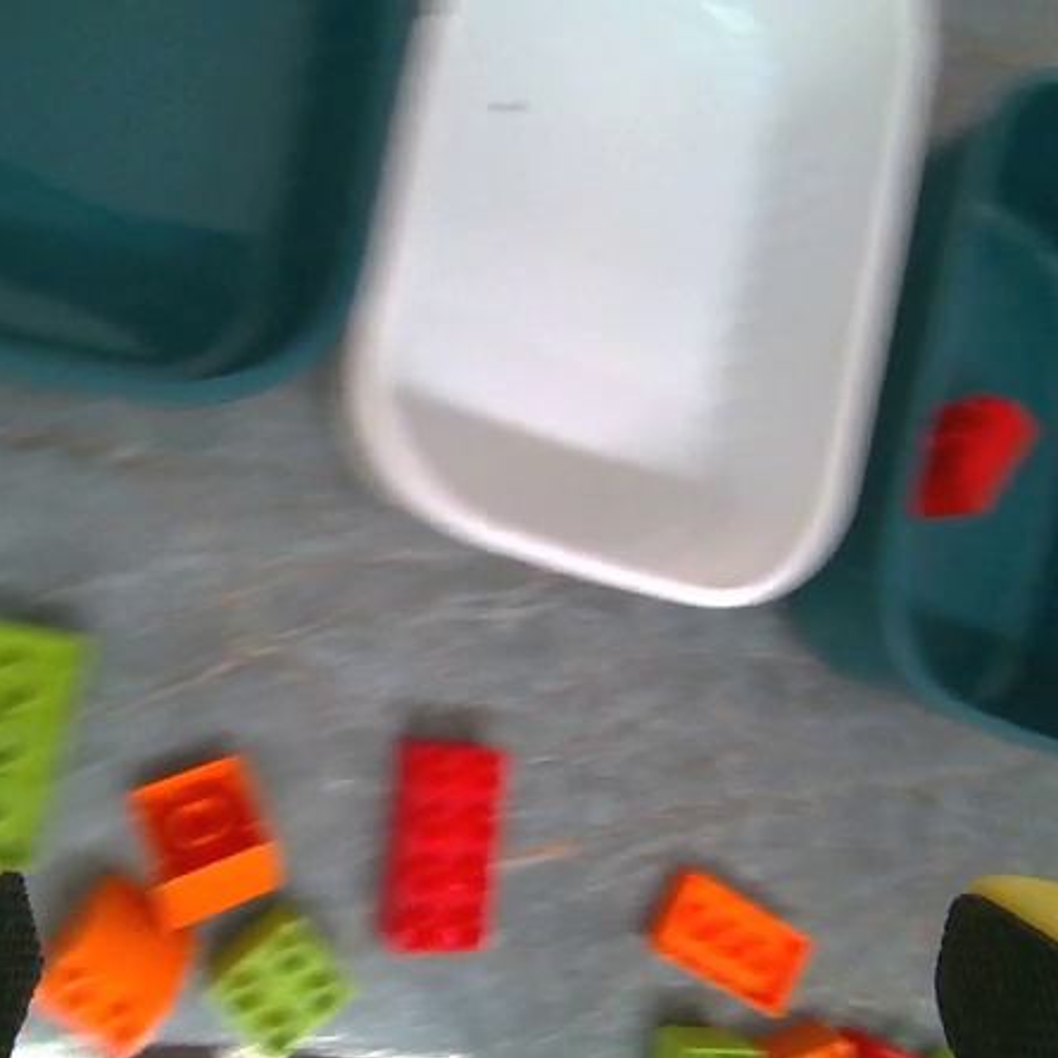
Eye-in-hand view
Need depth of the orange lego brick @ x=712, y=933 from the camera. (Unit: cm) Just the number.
34.0

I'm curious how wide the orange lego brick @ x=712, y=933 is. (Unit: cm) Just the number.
3.1

